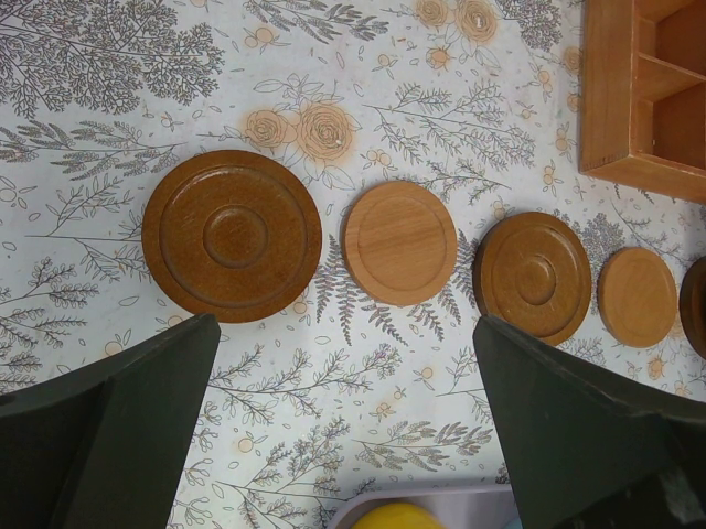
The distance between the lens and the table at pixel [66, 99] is 9.9 inches.
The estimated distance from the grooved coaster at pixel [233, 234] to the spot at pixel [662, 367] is 15.5 inches.
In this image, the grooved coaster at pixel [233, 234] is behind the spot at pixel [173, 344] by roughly 6.1 inches.
